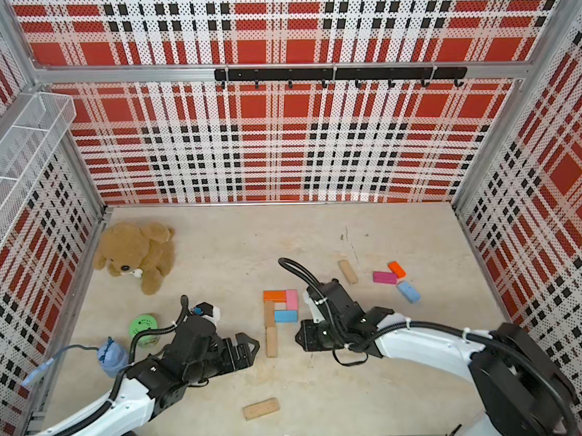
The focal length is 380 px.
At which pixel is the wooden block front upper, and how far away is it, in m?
(272, 332), 0.949 m
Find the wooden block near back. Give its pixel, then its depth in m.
(351, 275), 1.056 m
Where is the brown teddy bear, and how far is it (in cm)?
(146, 252), 95.7 cm
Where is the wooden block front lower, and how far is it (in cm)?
(260, 408), 83.0 cm
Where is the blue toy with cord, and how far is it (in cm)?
(36, 374), 69.9 cm
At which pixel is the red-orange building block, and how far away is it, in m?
(394, 265), 1.075 m
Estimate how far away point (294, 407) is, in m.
0.84
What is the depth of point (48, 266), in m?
0.99
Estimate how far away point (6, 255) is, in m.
0.84
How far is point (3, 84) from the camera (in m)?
0.83
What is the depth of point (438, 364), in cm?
54.3
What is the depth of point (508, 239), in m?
1.03
